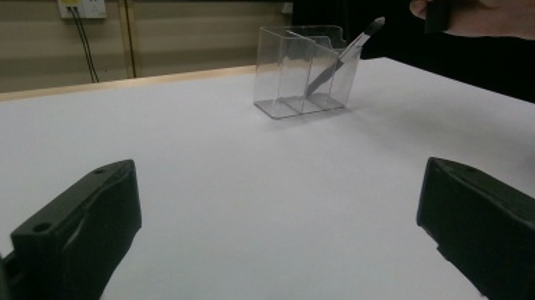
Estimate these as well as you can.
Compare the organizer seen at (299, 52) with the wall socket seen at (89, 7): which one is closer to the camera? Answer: organizer
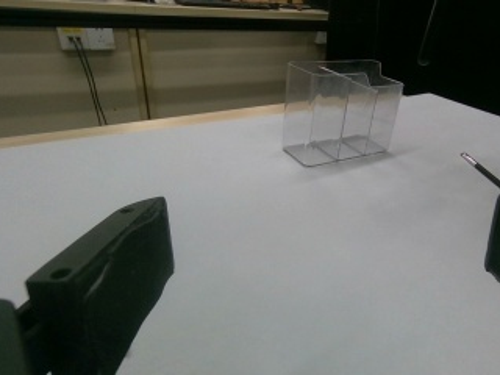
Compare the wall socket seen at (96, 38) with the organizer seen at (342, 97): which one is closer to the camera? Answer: organizer
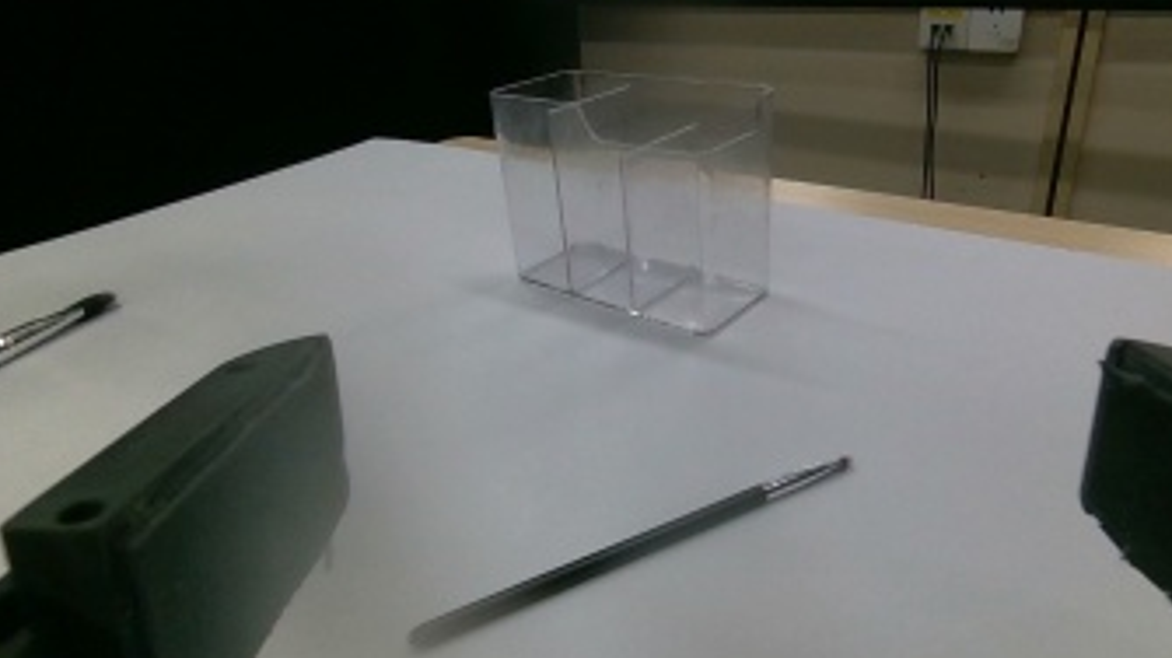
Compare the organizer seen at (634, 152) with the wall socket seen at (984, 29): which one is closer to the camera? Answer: organizer
